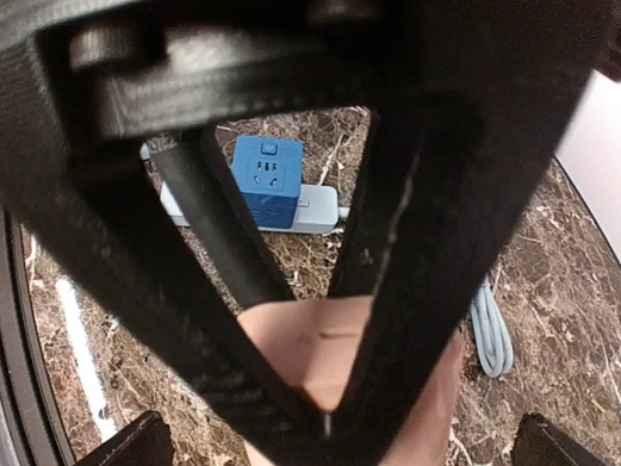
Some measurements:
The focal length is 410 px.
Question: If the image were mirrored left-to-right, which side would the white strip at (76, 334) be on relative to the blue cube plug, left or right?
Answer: Right

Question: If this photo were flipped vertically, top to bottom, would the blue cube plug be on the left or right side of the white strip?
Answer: Right

